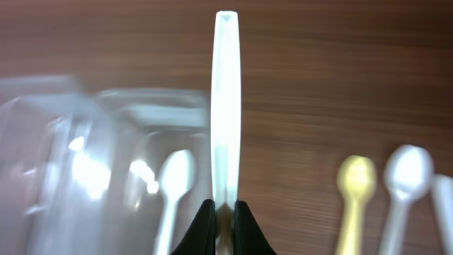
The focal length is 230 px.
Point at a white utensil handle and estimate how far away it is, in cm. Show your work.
Pixel: (395, 226)
Edges: (385, 226), (404, 231)
Apparent size = √((404 - 385)² + (231 - 226)²) = 20 px
True size ≈ 2.1 cm
Depth = focal length · true size / apparent size = 230 · 2.1 / 20 = 24.1 cm
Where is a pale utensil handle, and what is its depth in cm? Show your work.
Pixel: (350, 241)
Edges: (342, 227), (361, 228)
Apparent size = √((361 - 342)² + (228 - 227)²) = 19 px
True size ≈ 2.2 cm
Depth = focal length · true size / apparent size = 230 · 2.2 / 19 = 26.6 cm
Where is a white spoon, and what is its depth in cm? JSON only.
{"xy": [409, 167], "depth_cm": 27.5}
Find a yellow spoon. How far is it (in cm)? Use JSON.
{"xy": [356, 181], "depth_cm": 27.6}
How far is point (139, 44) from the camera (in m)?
0.385
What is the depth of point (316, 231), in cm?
26.9
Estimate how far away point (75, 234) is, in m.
0.297
